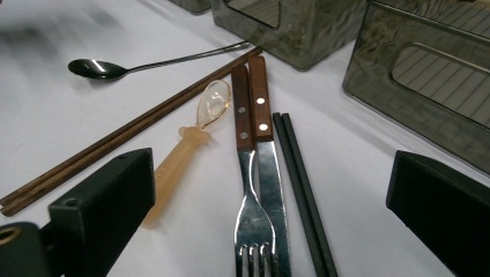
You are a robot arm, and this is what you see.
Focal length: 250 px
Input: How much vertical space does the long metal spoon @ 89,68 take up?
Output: I'd say 1.8 cm.
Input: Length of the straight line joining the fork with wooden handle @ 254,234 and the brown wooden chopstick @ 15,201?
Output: It comes to 16.3 cm.
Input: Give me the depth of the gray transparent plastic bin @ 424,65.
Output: Approximately 23.2 cm.
